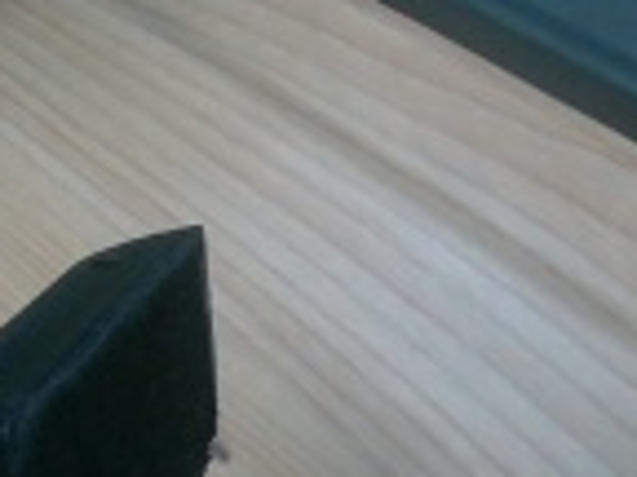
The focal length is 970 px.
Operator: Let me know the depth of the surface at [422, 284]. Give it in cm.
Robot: ~17.8 cm
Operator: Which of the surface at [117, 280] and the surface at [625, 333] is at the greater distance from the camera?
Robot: the surface at [625, 333]
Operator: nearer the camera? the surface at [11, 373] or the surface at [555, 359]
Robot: the surface at [11, 373]
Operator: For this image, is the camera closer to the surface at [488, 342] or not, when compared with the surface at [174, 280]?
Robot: no
